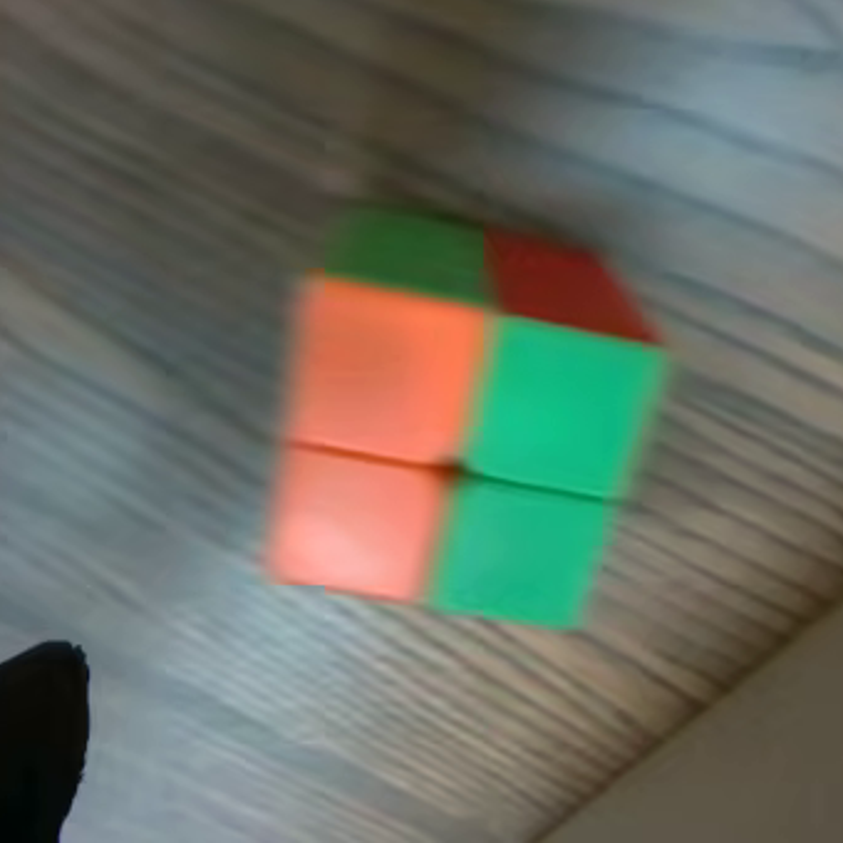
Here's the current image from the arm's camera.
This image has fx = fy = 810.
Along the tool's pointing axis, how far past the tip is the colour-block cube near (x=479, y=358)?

About 3.2 cm

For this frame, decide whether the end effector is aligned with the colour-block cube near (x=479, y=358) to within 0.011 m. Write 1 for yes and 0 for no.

0

